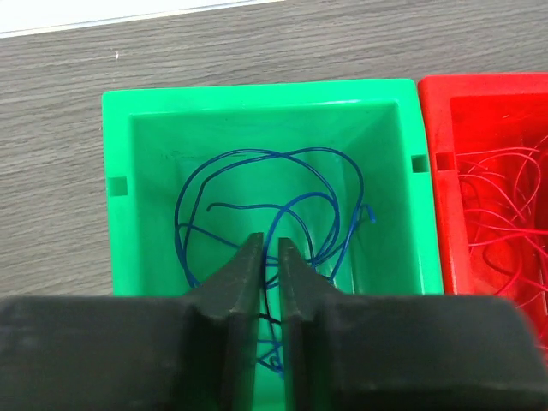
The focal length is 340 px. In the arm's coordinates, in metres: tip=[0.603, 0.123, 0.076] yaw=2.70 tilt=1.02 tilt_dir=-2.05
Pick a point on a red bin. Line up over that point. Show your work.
Red bin: pixel (488, 86)
Going straight down, the gripper lands at: (265, 247)
Offset right in the picture: about 0.085 m
Offset up in the picture: about 0.063 m
Picture right, in the arm's axes = (cos(yaw), sin(yaw)) = (cos(2.70), sin(2.70)) = (-0.904, 0.427)
Picture up, in the arm's axes = (-sin(yaw), cos(yaw)) = (-0.427, -0.904)
Move = offset right * picture right + offset up * picture up = 0.085 * (-0.904, 0.427) + 0.063 * (-0.427, -0.904) = (-0.104, -0.021) m
New position = tip + move = (0.603, 0.123) + (-0.104, -0.021) = (0.499, 0.102) m
Distance to move = sqrt((-0.104)^2 + (-0.021)^2) = 0.106 m
Lined up already (within 0.02 m)? 0.106 >= 0.02, so no
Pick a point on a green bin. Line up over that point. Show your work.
Green bin: pixel (257, 90)
Going straight down, the gripper lands at: (265, 247)
Offset right in the picture: about -0.005 m
Offset up in the picture: about 0.056 m
Picture right, in the arm's axes = (cos(yaw), sin(yaw)) = (cos(2.70), sin(2.70)) = (-0.904, 0.427)
Picture up, in the arm's axes = (-sin(yaw), cos(yaw)) = (-0.427, -0.904)
Move = offset right * picture right + offset up * picture up = -0.005 * (-0.904, 0.427) + 0.056 * (-0.427, -0.904) = (-0.019, -0.053) m
New position = tip + move = (0.603, 0.123) + (-0.019, -0.053) = (0.584, 0.070) m
Distance to move = sqrt((-0.019)^2 + (-0.053)^2) = 0.056 m
Lined up already (within 0.02 m)? 0.056 >= 0.02, so no
